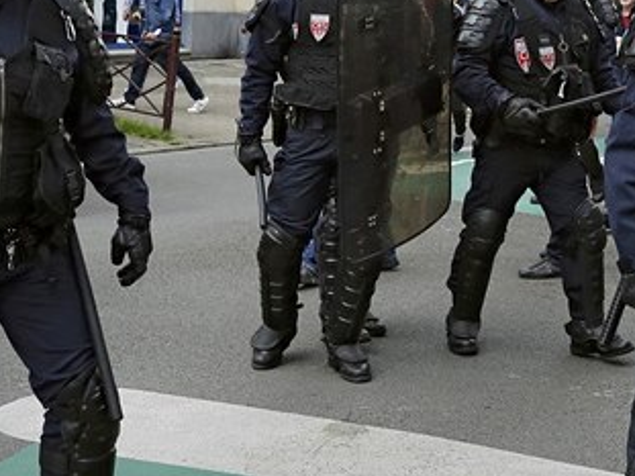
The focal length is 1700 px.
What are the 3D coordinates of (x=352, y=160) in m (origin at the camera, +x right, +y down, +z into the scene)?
(0.13, -0.30, 6.50)

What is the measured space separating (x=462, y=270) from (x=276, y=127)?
3.64 ft

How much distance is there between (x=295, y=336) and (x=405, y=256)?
8.99 ft

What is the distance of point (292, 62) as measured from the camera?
7219 mm

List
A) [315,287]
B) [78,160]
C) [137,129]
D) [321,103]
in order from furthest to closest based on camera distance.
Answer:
[137,129] > [315,287] > [321,103] > [78,160]

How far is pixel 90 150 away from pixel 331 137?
261cm

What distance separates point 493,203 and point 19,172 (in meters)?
3.66

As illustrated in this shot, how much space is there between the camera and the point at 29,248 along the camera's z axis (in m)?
4.35

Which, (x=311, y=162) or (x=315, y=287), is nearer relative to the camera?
(x=311, y=162)

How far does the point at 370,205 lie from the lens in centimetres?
657

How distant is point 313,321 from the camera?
839 centimetres

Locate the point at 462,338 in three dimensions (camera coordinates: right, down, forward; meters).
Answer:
(0.66, 0.45, 7.78)

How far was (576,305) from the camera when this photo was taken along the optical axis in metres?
7.76

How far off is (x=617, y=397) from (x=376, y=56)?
5.89ft

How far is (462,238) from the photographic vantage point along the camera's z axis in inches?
303

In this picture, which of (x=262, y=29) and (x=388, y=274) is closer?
(x=262, y=29)

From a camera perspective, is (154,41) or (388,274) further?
(154,41)

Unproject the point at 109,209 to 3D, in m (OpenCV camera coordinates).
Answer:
(-1.43, -0.20, 11.69)

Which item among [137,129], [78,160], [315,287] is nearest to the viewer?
[78,160]

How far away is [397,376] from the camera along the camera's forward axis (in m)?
7.30

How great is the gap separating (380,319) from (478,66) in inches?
62.7

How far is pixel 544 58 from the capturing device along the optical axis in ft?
24.5

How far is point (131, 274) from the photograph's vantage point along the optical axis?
4.67 metres
